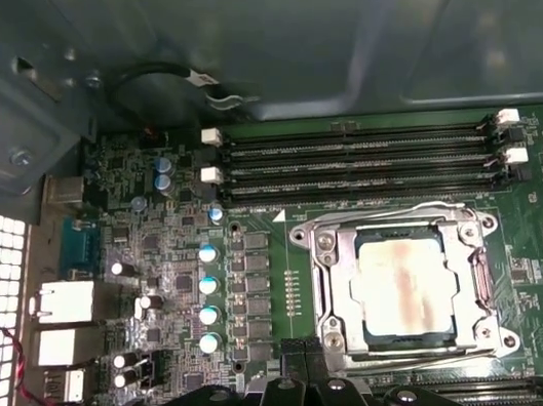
Depth to the cpu cover seen at <327, 284>, please. Answer in a sentence.

The cpu cover seen at <327, 284> sits about 19.3 cm away.

Estimate the distance between the camera and the spot at <264, 362>. Tell me briefly.

About 19.1 cm from the camera.

The spot at <3, 292> to the cpu cover seen at <327, 284>, how far? Answer in a sentence.

It's about 13.5 cm.

What distance is there between the spot at <508, 306> and the spot at <261, 176>? Tell me briefly.

Approximately 13.4 cm.

The spot at <393, 270> vs the spot at <3, 292>: how much deeper into the scene is the first? Answer in a sentence.

It's 3.1 cm farther away.

Would the spot at <251, 185> be more than 41 cm from the camera in this shot?

Nope.

